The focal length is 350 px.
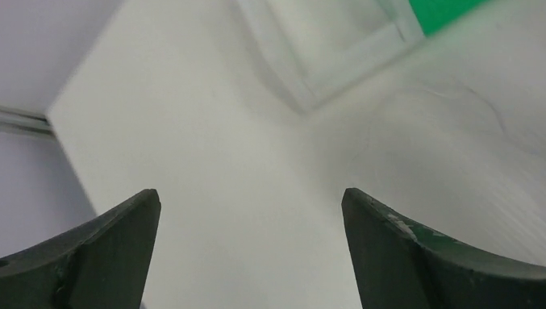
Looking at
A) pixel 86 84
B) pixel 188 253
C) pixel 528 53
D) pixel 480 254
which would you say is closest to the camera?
pixel 480 254

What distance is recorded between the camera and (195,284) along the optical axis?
0.410m

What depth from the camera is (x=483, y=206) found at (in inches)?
11.65

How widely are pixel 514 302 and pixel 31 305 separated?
0.081 meters

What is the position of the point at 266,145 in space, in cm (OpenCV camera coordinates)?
(-0.8, -1.0, 39.1)

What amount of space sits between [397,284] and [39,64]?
23.72 inches

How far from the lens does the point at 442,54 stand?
0.323 m

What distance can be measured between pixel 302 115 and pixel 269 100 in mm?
45

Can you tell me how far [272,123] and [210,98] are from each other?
0.315ft

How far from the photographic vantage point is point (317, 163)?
36.2 centimetres

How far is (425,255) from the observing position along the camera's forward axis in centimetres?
8.1

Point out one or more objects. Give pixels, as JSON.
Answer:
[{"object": "thin pale loose strand", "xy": [479, 97]}]

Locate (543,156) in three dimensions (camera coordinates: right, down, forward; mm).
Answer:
(212, 1, 283)

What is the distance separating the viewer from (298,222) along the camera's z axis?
364 millimetres

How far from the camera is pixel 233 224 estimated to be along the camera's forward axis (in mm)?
398

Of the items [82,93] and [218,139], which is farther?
[82,93]

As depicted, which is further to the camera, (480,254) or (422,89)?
(422,89)

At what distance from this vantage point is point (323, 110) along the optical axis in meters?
0.366
